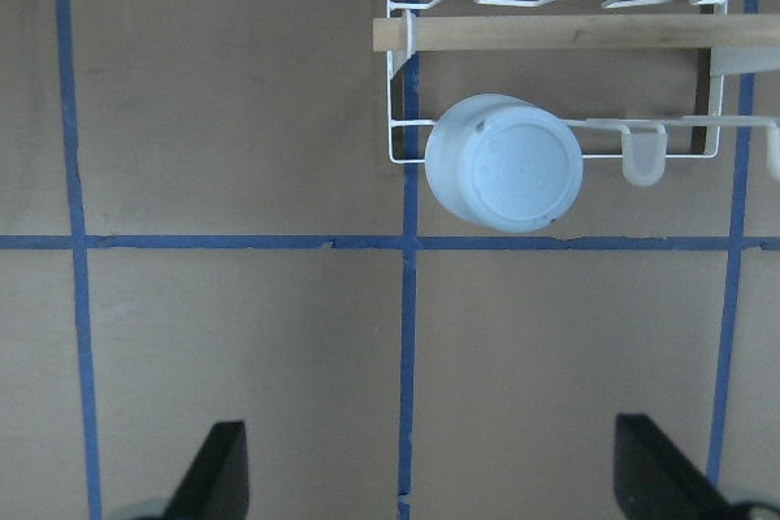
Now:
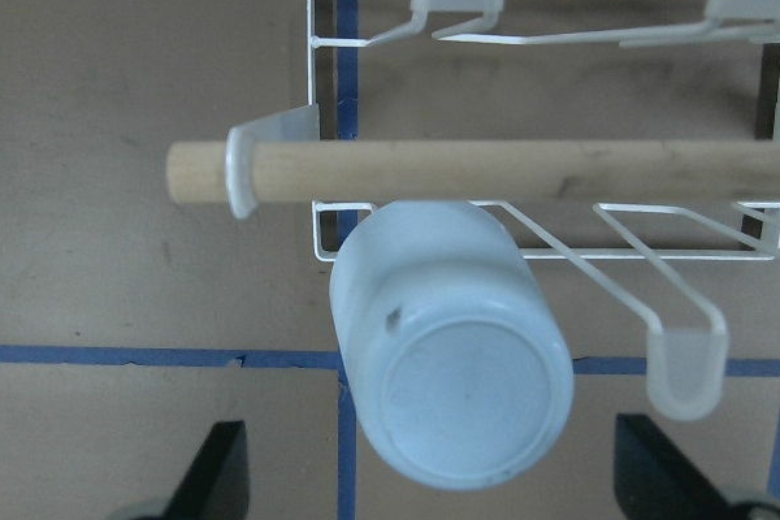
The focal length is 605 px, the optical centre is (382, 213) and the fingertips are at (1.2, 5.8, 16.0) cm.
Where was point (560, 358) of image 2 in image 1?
[574, 147]
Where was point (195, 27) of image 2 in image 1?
out of view
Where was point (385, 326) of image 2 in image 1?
[475, 130]
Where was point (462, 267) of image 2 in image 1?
[514, 104]
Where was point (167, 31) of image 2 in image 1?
[284, 1]
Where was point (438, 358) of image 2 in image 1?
[505, 147]
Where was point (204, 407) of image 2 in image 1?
[303, 280]
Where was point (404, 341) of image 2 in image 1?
[487, 136]
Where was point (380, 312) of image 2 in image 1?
[470, 128]
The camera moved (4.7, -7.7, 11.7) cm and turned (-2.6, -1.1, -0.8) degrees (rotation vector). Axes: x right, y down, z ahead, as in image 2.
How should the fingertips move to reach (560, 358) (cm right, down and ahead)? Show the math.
In image 1: (574, 147)
Lens distortion: small
Corrected for the turn = (574, 147) rotated by (2.6, 1.1, 0.8) degrees = (589, 121)
Shift in y = 121 - 358 = -237 px
Pixels from centre = 121 - 213 = -92 px
Depth = (focal length * move down - pixels from centre * move ahead) / shift = (605 * (-7.7) - (-92) * 11.7) / (-237) = (-4658.5 - (-1076.4)) / (-237) = -3582.1 / (-237) = 15.1 cm
Right of the camera = (x - centre x) * depth / focal length = (560 - 382) * 15.1 / 605 = 4.4 cm
Down from the camera = (y - centre y) * depth / focal length = (358 - 213) * 15.1 / 605 = 3.6 cm
Offset = (right, down, depth) - fingertips = (4.4, 3.6, 15.1) - (1.2, 5.8, 16.0) = (3.2, -2.2, -0.9) cm
Would the fingertips close on that exact spot? no
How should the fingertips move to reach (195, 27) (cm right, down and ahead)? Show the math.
In image 1: out of view, so can't triangulate
Estimated depth ≈ 29.0 cm
Right of the camera = (x - centre x) * depth / focal length = (195 - 382) * 29.0 / 605 = -9.0 cm
Down from the camera = (y - centre y) * depth / focal length = (27 - 213) * 29.0 / 605 = -8.9 cm
Offset = (right, down, depth) - fingertips = (-9.0, -8.9, 29.0) - (1.2, 5.8, 16.0) = (-10.2, -14.7, 13.0) cm
Would the fingertips close on that exact spot? no
